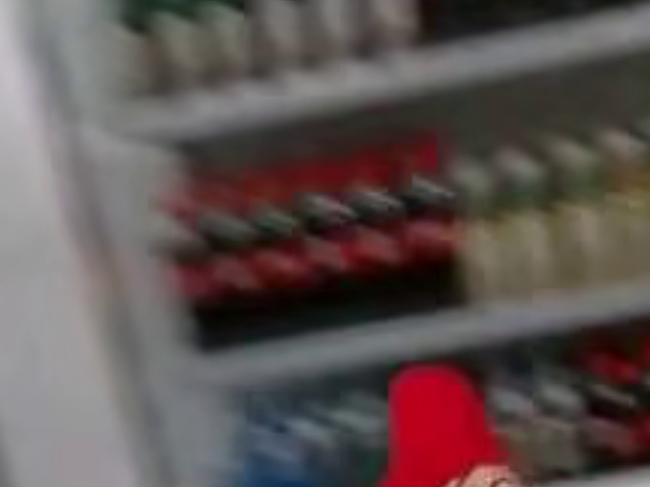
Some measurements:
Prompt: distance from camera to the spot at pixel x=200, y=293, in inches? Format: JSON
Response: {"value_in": 58}

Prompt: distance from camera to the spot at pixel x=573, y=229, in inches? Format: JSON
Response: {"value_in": 54}

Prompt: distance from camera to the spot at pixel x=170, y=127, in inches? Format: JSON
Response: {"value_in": 56}

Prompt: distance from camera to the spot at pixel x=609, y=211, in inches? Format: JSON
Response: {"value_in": 54}

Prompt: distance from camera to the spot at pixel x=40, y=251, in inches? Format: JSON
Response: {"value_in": 84}

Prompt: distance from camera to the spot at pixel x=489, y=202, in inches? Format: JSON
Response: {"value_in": 55}

